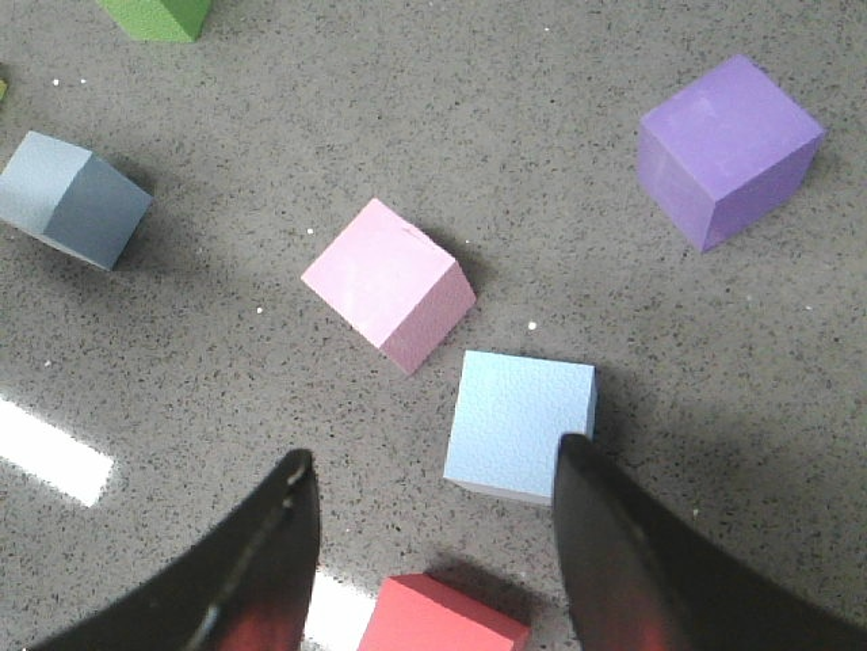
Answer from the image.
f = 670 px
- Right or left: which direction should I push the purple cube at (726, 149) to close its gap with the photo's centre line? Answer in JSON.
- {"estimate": "left"}
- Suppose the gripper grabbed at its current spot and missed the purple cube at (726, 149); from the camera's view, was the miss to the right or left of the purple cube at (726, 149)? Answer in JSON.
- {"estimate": "left"}
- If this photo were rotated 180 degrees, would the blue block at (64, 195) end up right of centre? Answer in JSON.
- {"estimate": "yes"}
